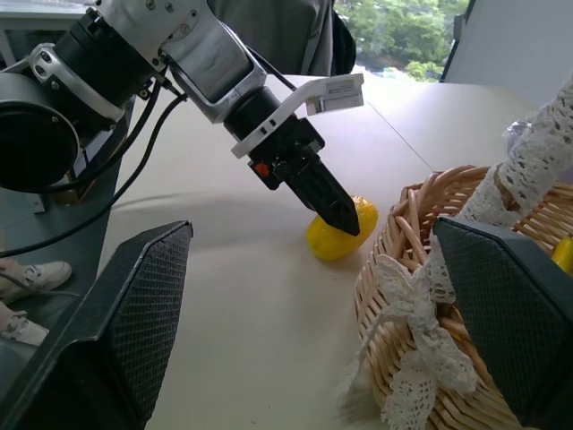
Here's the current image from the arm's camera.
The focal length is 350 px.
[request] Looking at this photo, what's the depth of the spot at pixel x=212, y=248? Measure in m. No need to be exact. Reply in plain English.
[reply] The spot at pixel x=212, y=248 sits 0.30 meters from the camera.
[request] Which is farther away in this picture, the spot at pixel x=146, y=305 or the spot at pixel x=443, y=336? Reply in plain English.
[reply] Between the spot at pixel x=146, y=305 and the spot at pixel x=443, y=336, the object deeper in the scene is the spot at pixel x=443, y=336.
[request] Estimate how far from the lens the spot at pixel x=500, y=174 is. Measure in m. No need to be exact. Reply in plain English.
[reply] Seen from the camera, the spot at pixel x=500, y=174 lies at a depth of 0.13 meters.
